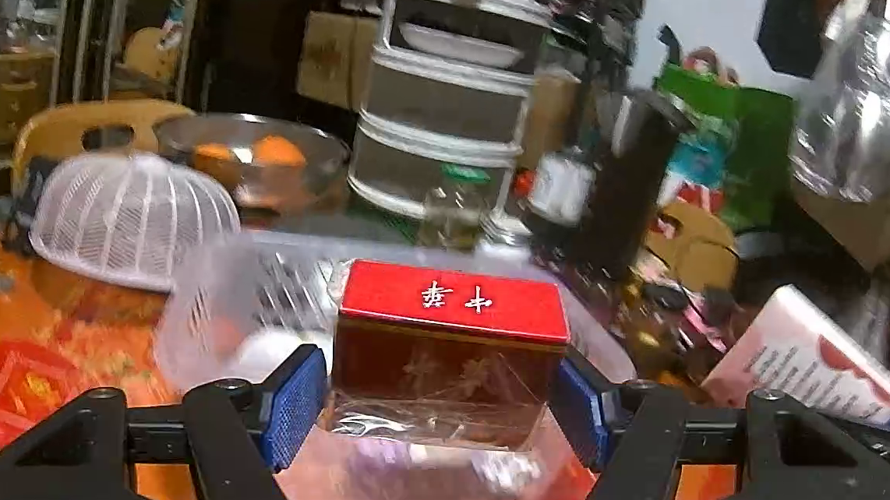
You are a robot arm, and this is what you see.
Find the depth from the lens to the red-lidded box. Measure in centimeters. 13.2 centimetres.
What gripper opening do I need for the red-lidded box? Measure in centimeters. 5.2 centimetres.
